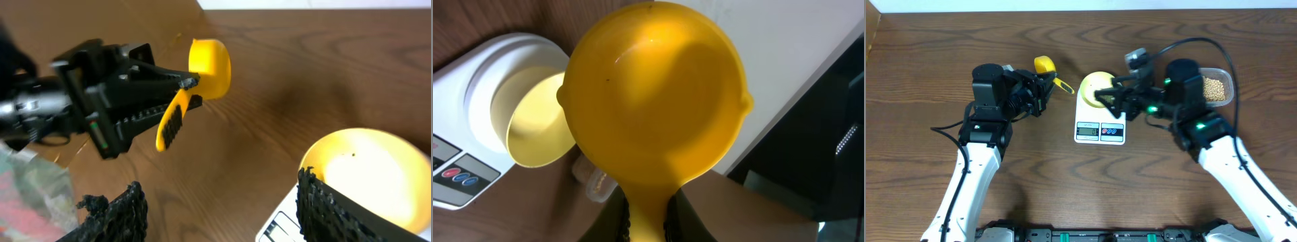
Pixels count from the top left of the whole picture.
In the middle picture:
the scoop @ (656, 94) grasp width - 7.0 cm
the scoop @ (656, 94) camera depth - 9.6 cm
